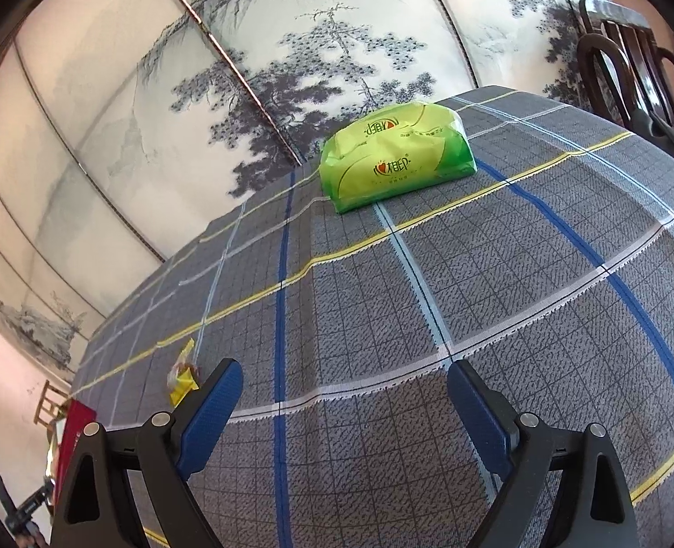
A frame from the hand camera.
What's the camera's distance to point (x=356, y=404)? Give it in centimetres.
12.7
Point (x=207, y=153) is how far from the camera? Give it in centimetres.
53.8
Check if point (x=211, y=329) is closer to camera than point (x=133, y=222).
yes
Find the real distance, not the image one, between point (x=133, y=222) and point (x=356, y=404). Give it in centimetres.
79.2
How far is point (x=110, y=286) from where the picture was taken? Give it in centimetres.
74.3
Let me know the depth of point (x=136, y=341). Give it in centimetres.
35.1
